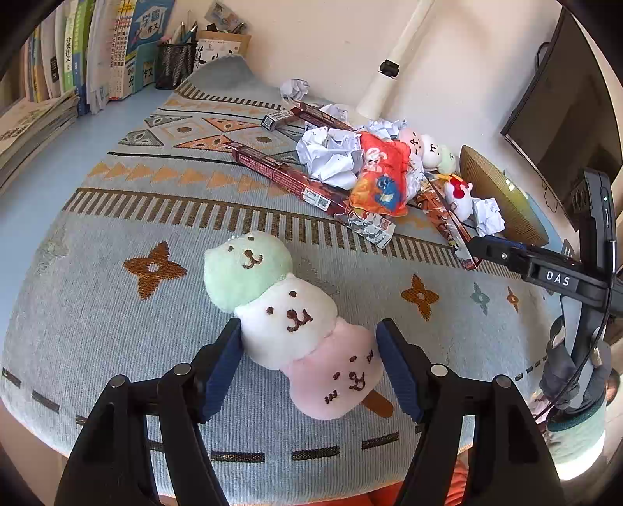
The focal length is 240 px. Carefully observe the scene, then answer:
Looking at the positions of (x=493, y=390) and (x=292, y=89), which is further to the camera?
(x=292, y=89)

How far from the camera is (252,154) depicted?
19.4cm

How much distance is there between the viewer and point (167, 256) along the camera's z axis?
0.442ft

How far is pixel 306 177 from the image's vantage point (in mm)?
198

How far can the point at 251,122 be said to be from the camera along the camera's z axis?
0.278 meters

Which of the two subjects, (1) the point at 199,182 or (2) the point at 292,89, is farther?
(2) the point at 292,89

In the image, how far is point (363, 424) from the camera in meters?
0.111

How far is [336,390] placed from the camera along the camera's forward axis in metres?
0.095

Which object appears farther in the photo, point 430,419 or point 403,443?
point 403,443

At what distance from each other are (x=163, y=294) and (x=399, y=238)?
8.03 inches

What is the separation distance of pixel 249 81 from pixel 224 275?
428mm

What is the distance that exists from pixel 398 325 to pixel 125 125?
373mm

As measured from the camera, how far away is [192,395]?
0.062 meters

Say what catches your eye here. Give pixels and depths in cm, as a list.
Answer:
- patterned mat (116, 217): 13.5 cm
- stick (288, 307): 10.6 cm

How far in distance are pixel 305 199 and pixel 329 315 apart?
12.2 centimetres

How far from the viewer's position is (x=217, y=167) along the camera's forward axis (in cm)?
20.0

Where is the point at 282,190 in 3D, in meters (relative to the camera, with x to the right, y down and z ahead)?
(-0.024, -0.062, 0.206)

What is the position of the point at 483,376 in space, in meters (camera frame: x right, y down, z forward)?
(0.157, 0.105, 0.153)
